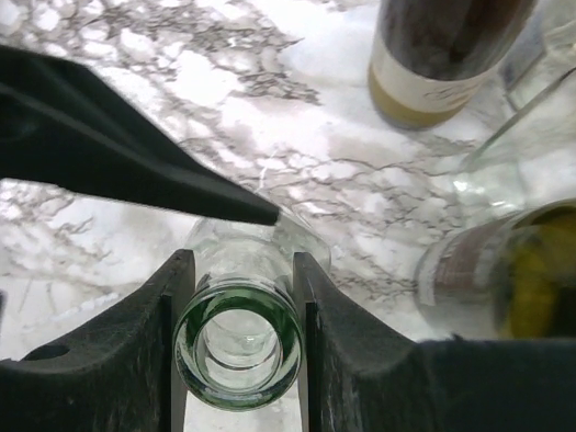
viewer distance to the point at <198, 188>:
5in
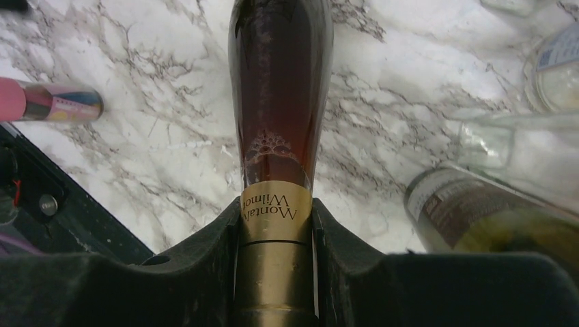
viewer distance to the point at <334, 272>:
3in
